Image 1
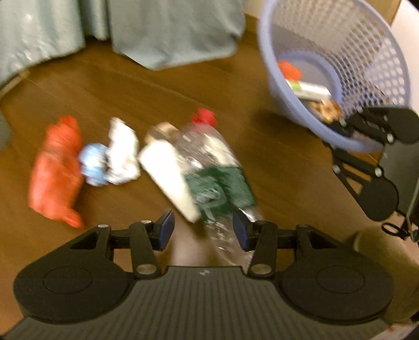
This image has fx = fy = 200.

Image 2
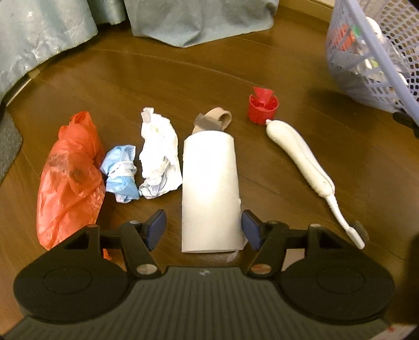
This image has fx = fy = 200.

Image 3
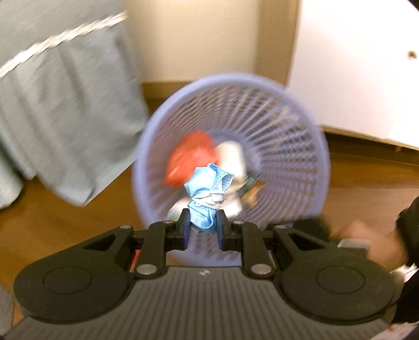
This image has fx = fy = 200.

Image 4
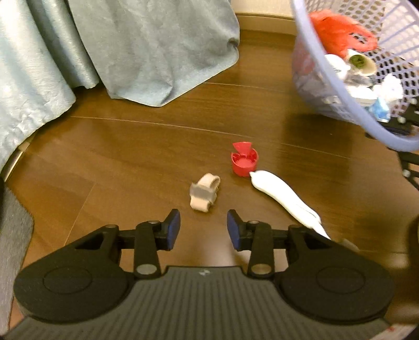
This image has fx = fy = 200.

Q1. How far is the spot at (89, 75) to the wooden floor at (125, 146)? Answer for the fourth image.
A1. About 9.4in, straight-line.

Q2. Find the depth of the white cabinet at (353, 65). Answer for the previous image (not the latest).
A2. I'd say 10.8in.

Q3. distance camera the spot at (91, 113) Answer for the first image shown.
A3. Roughly 10.3in.

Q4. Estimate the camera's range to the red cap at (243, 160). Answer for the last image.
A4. About 9.5in.

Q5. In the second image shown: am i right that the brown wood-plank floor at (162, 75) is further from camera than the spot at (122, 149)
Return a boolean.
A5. True

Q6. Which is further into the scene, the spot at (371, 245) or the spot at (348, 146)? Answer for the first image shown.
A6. The spot at (371, 245) is farther.

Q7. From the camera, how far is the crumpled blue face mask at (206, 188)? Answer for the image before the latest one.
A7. Maybe 6.0in.

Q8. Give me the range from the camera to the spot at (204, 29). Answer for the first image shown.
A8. The spot at (204, 29) sits about 13.7in away.

